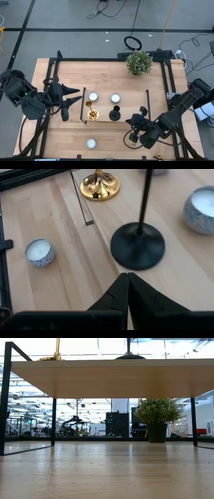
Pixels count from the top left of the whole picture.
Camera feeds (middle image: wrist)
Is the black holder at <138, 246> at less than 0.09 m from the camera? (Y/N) N
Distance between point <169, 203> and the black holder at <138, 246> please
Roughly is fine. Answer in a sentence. It comes to 0.10 m.
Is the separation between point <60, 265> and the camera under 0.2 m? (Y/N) N
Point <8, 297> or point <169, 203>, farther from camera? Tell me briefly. Looks like point <8, 297>.
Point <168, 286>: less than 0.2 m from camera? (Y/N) Y
